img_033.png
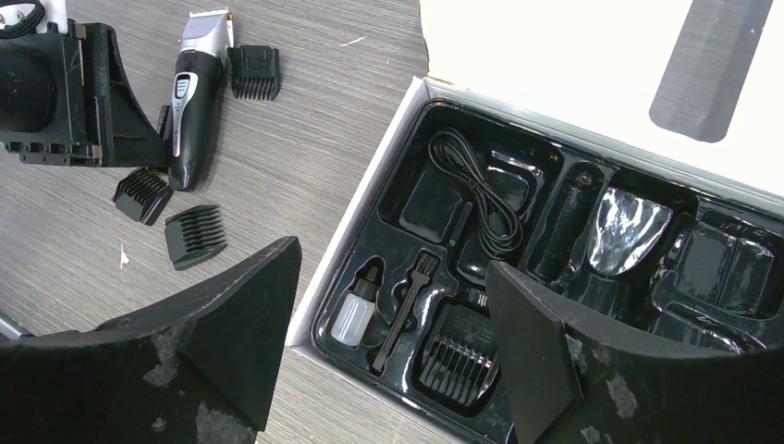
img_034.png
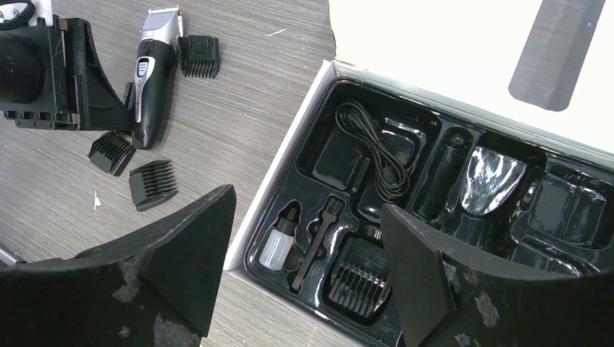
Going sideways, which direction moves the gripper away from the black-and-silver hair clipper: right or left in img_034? right
